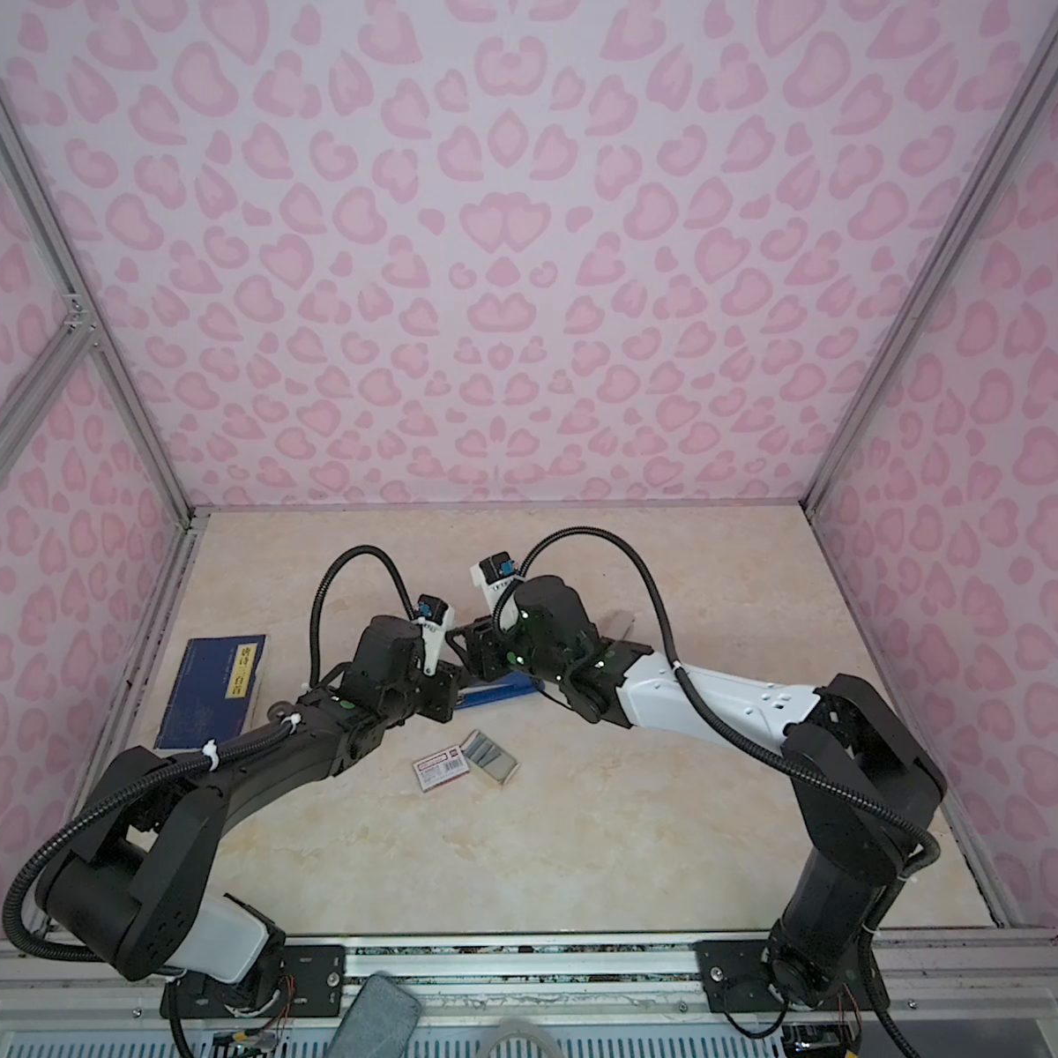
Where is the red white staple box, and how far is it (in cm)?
(434, 771), 89.9 cm
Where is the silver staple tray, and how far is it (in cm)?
(478, 746), 92.7 cm
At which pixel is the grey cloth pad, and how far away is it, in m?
(381, 1004), 0.705 m
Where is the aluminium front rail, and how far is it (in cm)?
(1020, 975), 76.9 cm
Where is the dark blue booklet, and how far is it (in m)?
(212, 692), 0.974 m
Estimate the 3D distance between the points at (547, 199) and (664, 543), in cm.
60.1
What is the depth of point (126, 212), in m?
0.86
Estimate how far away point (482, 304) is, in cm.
97.1
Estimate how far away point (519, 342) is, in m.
1.02
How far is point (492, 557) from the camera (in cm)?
77.6
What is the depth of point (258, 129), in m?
0.80
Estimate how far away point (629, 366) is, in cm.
105.3
